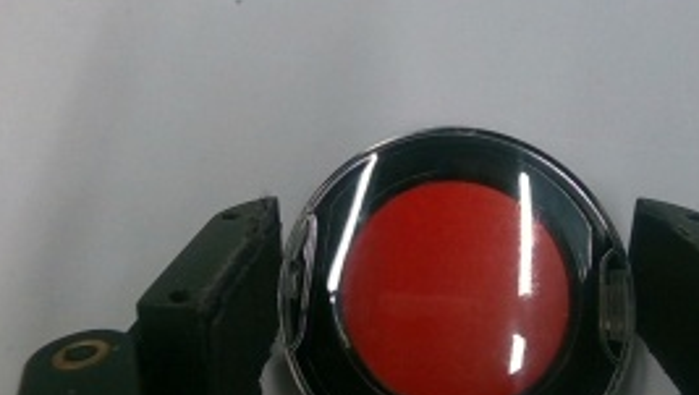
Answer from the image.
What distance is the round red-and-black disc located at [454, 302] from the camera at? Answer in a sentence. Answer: I'd estimate 8.3 cm.
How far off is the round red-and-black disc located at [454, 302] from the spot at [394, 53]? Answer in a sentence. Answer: It comes to 6.4 cm.
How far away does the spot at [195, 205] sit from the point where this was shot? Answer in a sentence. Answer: Its depth is about 11.9 cm.
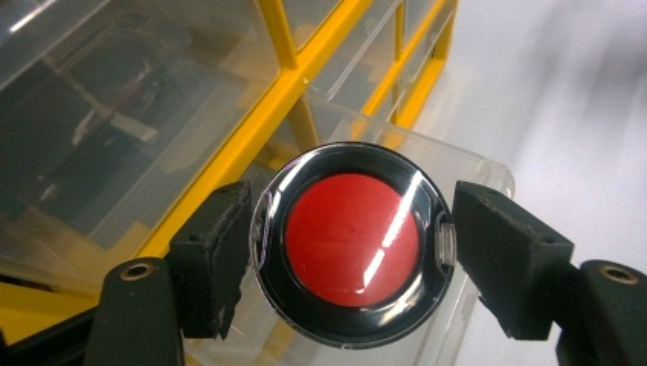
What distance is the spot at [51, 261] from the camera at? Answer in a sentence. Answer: I'd estimate 9.8 cm.
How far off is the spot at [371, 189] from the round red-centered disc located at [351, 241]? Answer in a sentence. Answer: It comes to 1.4 cm.
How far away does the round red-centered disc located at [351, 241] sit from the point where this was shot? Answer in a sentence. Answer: Its depth is about 8.1 cm.
